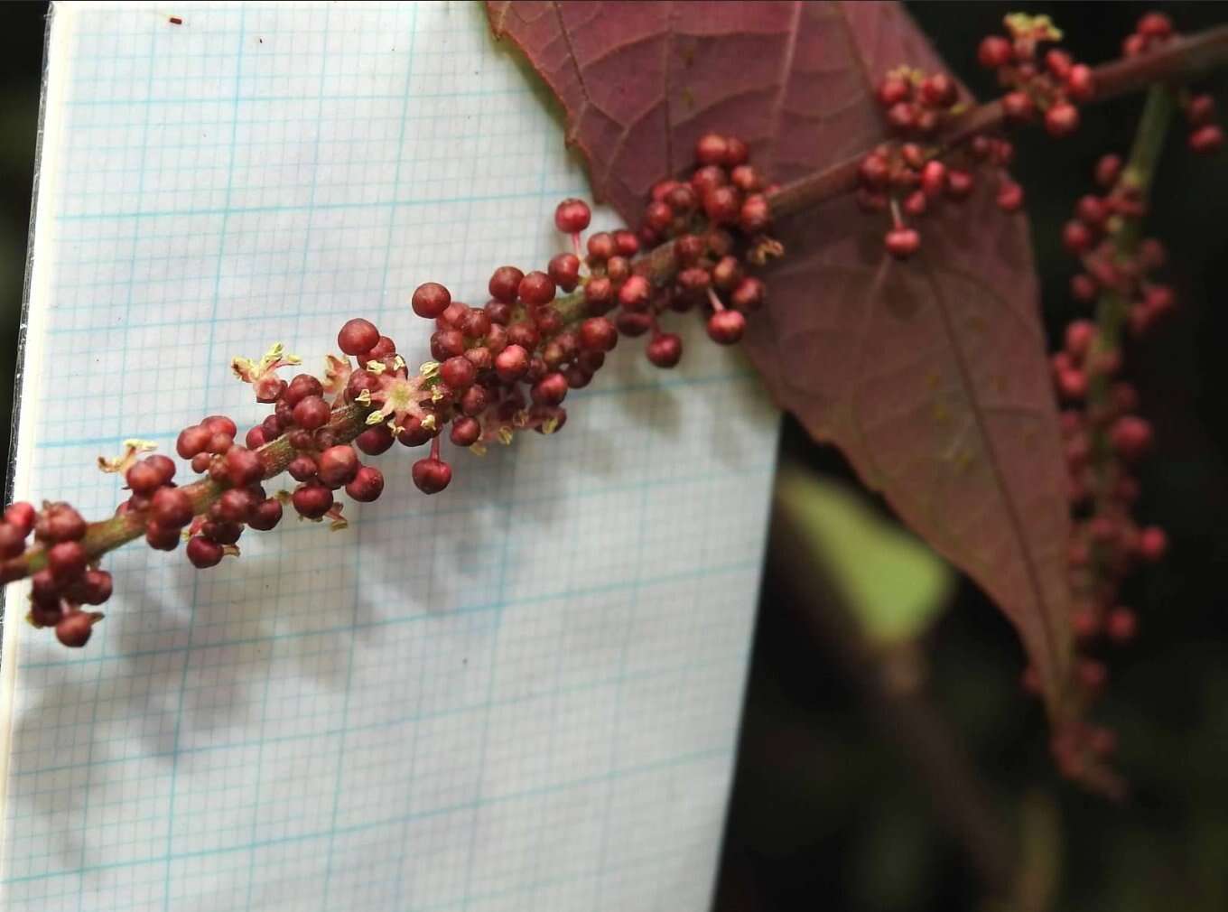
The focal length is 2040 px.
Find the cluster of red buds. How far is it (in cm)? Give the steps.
Position in the image: (1104, 441)
Edges: (1080, 775), (1114, 156)
Apparent size = sqrt((1114 - 1080)**2 + (775 - 156)**2) = 620 px
Physical size ~ 2.9 cm
Depth = focal length * physical size / apparent size = 2040 * 2.9 / 620 = 9.5 cm
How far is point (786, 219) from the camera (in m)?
0.085
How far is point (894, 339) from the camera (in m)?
0.088
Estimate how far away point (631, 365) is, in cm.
8.6
